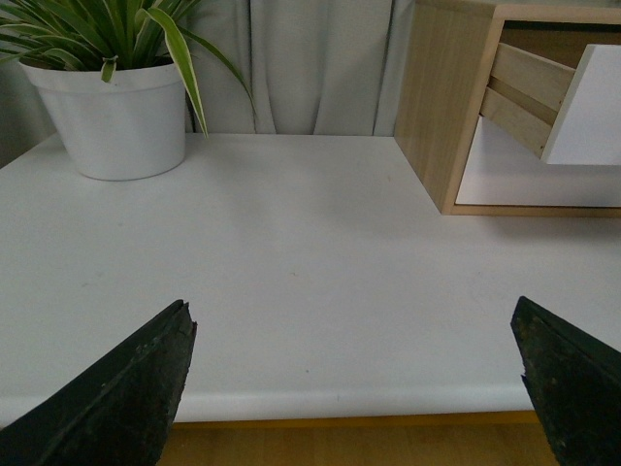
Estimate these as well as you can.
how far the plant pot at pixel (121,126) from gripper fingers
[cm] About 43.8 cm.
How deep is the leafy green plant relative to the fingertips, in the gripper's pointing direction? [cm] About 37.7 cm.
left/right + up/down from the tool axis to the leafy green plant
[cm] Left: 22.1 cm; up: 4.9 cm.
